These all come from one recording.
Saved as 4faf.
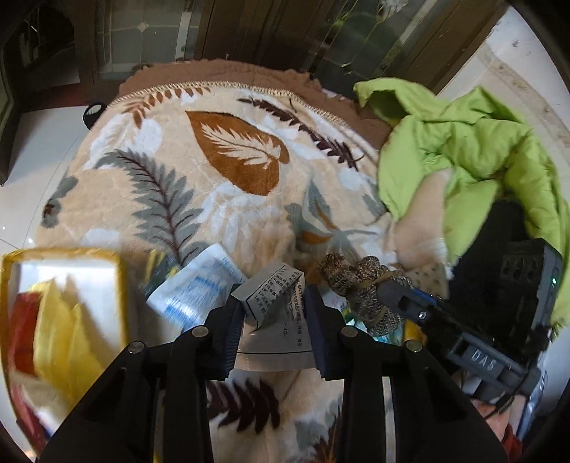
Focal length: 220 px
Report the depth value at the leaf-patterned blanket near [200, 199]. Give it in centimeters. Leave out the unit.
22.0
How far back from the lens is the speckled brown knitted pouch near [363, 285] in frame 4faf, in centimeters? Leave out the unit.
14.1
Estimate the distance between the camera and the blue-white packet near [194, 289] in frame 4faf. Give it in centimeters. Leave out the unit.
16.0
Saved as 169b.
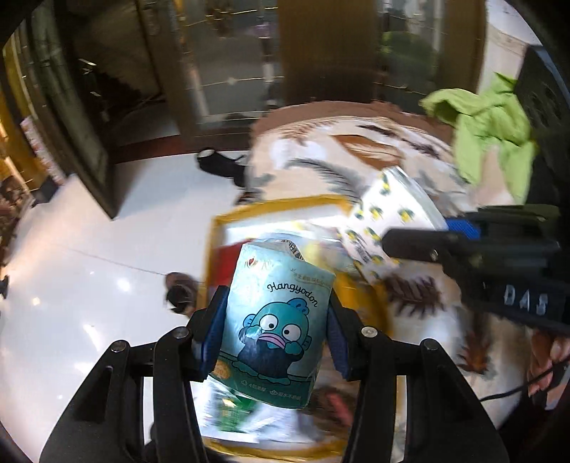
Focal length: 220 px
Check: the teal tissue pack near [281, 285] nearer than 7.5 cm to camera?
Nope.
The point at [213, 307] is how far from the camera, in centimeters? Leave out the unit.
9.3
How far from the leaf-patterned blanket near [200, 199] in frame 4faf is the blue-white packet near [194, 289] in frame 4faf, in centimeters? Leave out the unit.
10.0
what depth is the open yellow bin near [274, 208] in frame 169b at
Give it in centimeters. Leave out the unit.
29.3
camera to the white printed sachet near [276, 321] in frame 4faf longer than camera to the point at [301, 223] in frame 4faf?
Nope.
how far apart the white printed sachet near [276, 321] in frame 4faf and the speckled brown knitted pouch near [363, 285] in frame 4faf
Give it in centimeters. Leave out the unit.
6.6
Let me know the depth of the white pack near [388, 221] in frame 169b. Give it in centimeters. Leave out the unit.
13.1
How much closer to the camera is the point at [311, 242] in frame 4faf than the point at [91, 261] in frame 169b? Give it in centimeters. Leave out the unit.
57.4
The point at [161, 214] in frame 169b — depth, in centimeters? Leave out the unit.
94.5
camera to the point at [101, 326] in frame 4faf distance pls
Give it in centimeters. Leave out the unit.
13.8
